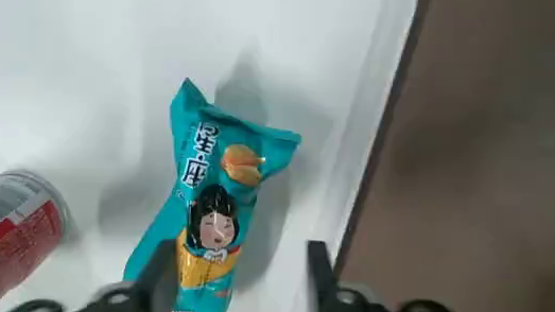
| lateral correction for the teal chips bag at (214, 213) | left |
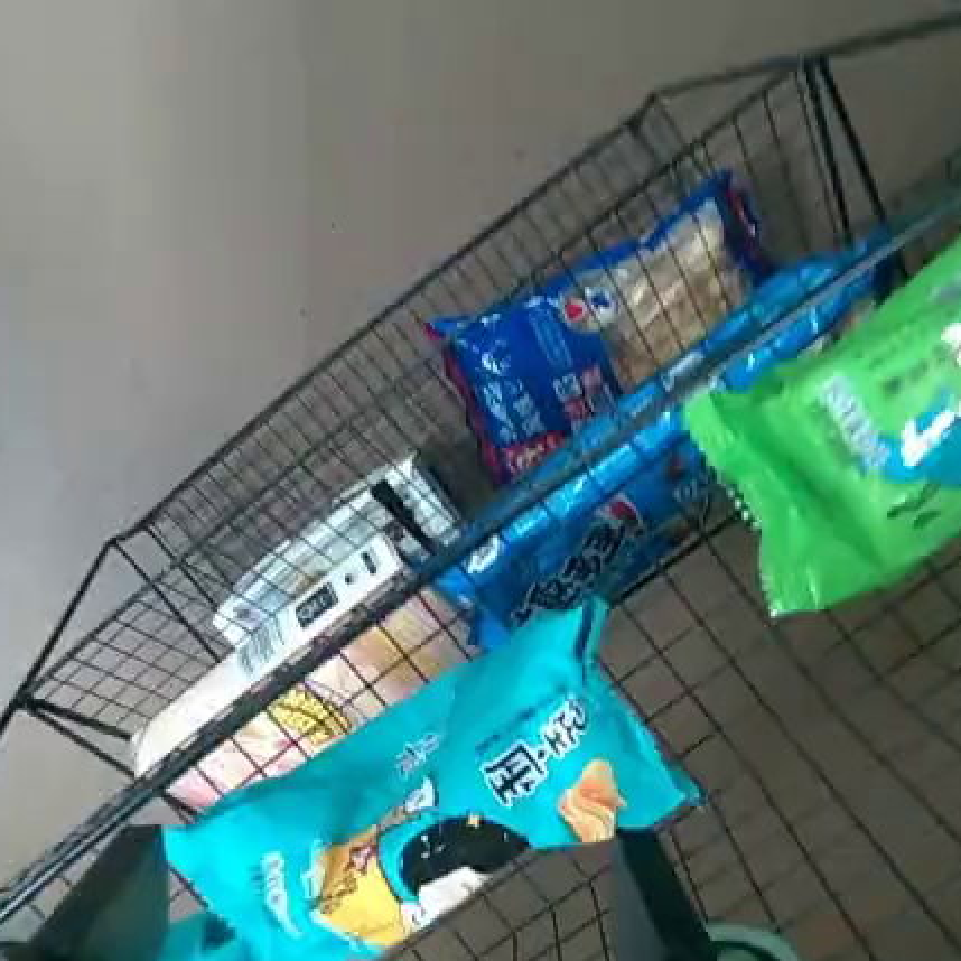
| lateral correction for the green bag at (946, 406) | right |
